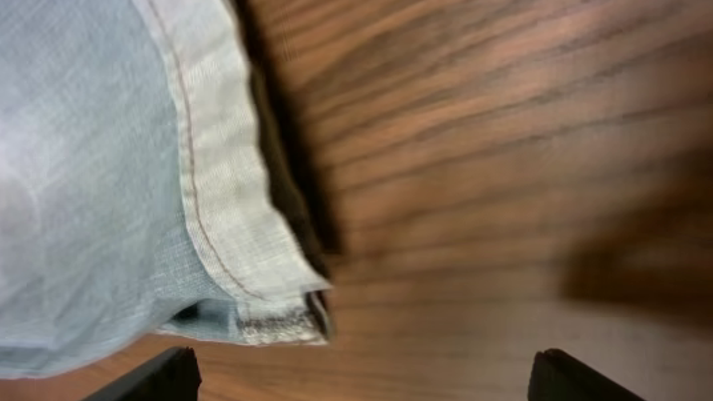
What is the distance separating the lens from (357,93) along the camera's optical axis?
12.4 centimetres

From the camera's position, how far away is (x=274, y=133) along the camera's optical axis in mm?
135

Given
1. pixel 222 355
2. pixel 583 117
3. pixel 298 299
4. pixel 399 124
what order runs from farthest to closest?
pixel 222 355
pixel 298 299
pixel 399 124
pixel 583 117

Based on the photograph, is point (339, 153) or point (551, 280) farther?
point (339, 153)

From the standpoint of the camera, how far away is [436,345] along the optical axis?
13.2cm

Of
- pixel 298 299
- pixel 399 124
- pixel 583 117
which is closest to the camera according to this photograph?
pixel 583 117

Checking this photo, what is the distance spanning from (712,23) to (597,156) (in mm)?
30

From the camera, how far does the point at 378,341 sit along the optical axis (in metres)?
0.145

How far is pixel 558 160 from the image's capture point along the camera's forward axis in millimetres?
99

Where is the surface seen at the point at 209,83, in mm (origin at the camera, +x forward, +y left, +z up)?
(136, 46, 36)

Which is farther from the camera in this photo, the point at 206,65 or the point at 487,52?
the point at 206,65

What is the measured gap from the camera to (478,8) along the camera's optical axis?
0.100 m

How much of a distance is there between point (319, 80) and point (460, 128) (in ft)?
0.151

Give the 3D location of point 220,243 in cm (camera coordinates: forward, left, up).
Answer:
(14.0, 4.4, -1.4)

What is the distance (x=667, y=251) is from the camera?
0.301ft

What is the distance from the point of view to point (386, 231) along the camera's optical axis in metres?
0.131

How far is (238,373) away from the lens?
0.197 metres

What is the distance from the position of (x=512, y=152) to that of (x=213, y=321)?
0.125 m

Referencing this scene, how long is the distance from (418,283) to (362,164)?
1.55 inches

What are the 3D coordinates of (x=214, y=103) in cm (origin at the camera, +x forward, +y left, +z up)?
(13.5, 4.4, 3.0)

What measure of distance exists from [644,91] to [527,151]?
0.085 feet

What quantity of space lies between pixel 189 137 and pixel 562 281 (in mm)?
118

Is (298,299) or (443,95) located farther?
(298,299)
